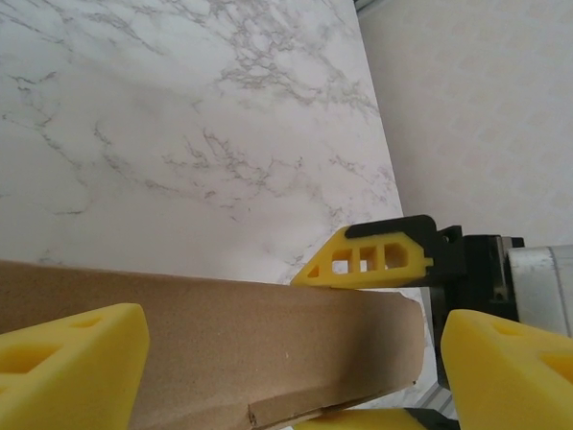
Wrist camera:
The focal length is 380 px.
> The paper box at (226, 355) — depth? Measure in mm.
125
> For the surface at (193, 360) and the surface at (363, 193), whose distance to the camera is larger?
surface at (363, 193)
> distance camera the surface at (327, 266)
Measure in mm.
168
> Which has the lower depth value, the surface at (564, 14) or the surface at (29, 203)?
surface at (29, 203)
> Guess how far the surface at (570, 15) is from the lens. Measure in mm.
545
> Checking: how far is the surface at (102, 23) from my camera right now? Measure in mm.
300
